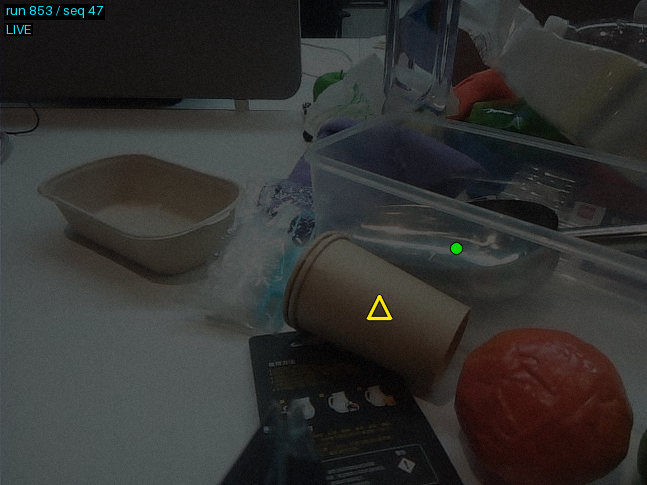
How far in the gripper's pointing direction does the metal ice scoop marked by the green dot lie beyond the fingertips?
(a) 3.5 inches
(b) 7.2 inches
b
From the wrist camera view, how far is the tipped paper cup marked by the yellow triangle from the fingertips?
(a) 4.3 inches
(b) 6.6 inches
b
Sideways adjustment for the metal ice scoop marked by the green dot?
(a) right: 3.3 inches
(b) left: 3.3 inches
a
